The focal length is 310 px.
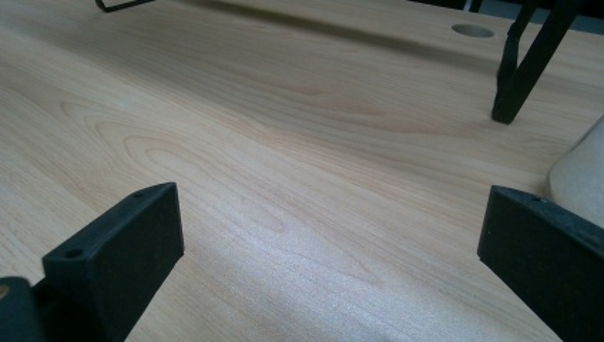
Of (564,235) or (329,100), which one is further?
(329,100)

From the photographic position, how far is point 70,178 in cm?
22.1

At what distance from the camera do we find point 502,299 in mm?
168

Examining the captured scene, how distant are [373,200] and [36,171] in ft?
0.81

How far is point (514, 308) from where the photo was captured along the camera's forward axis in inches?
6.49

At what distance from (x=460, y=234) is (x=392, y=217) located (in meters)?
0.04

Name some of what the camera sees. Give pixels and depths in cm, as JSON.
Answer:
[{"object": "white bottle", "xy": [579, 177], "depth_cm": 18.6}]

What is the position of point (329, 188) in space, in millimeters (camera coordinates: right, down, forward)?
(20, 13, 226)

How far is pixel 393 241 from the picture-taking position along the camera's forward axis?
0.19 m

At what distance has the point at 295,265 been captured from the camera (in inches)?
7.03

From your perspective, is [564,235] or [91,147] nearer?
[564,235]

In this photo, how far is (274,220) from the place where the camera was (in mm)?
202

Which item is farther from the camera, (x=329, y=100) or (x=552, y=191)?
(x=329, y=100)

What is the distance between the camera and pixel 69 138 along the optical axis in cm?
25.4

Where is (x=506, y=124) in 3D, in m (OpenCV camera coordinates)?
(0.199, -0.045, 0.300)

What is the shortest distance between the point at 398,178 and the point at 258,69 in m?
0.22

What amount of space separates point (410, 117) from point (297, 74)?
138mm

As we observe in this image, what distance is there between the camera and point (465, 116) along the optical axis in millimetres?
308
